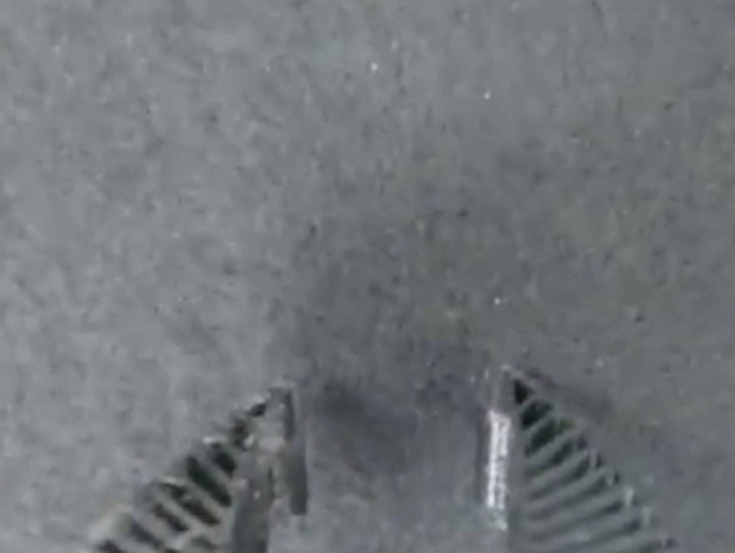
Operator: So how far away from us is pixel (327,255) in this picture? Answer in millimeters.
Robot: 125 millimeters
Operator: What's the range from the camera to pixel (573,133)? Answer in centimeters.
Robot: 12 centimeters
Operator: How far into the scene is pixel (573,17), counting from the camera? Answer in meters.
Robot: 0.12 meters
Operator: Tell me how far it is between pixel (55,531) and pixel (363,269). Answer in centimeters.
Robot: 6 centimeters
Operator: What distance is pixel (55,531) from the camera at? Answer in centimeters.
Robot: 13 centimeters
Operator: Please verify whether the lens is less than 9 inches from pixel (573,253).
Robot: Yes
